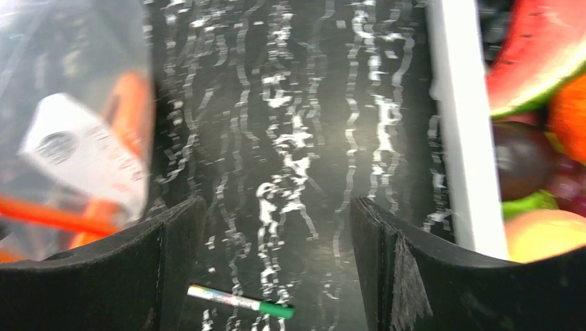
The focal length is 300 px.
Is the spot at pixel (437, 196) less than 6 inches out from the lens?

No

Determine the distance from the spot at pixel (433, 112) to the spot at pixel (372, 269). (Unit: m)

0.268 meters

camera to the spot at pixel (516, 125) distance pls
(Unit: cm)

21.9 centimeters

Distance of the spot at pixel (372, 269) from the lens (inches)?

4.4 inches

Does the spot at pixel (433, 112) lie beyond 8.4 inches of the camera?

Yes

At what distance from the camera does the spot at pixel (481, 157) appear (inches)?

7.3 inches

